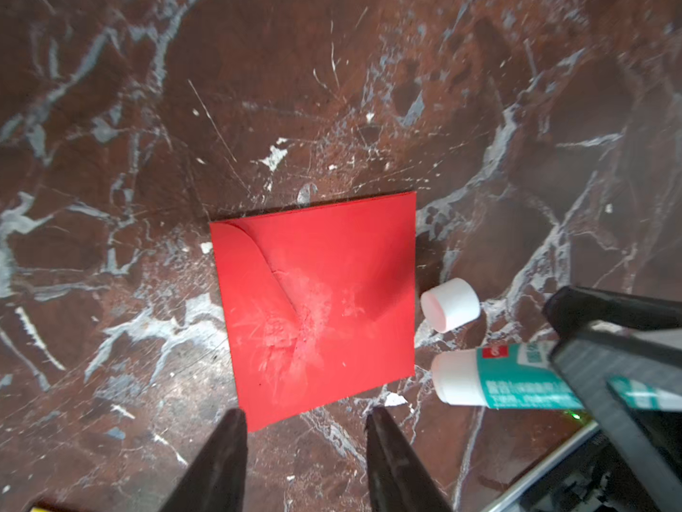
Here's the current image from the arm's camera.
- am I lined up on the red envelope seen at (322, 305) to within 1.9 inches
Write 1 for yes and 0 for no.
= 1
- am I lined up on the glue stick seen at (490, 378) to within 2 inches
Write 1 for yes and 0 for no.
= 0
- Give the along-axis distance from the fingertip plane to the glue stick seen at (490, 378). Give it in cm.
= 3.0
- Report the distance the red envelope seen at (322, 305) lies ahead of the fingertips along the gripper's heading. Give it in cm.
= 7.8
